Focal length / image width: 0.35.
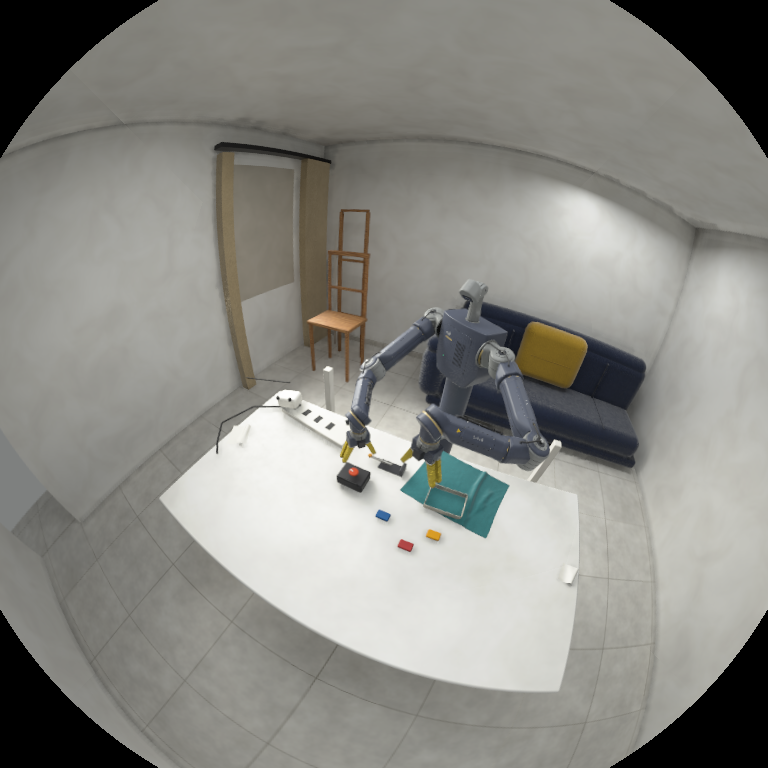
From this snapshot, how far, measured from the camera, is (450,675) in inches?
19.40

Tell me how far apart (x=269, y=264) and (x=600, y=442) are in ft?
13.384

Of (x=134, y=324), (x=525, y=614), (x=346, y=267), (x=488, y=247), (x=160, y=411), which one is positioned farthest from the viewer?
(x=346, y=267)

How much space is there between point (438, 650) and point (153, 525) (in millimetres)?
2115

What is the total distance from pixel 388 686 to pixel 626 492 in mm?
2758

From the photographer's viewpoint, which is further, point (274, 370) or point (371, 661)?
point (274, 370)

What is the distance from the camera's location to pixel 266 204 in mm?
2243

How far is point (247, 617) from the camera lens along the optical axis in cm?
102.0

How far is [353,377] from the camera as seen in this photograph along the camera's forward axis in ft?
10.370

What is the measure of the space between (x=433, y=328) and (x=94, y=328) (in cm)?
240.8

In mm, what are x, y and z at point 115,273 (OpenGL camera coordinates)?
(-1984, 817, -1141)

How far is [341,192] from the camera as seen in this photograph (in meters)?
2.823

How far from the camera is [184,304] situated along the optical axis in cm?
186.2

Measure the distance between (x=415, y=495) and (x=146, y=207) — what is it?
8.848 feet

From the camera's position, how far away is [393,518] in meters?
1.044

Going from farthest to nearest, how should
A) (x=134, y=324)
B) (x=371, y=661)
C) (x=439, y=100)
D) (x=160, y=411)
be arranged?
(x=160, y=411)
(x=134, y=324)
(x=439, y=100)
(x=371, y=661)

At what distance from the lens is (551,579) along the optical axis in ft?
2.511

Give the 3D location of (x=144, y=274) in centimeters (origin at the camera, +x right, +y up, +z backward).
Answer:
(-188.8, 86.3, -138.8)

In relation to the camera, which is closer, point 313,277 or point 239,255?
point 239,255

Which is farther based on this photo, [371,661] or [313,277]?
[313,277]

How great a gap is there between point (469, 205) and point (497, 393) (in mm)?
2041

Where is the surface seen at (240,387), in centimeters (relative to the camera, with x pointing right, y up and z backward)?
(-167.5, -4.1, -282.8)

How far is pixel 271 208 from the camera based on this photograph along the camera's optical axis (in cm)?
232.9
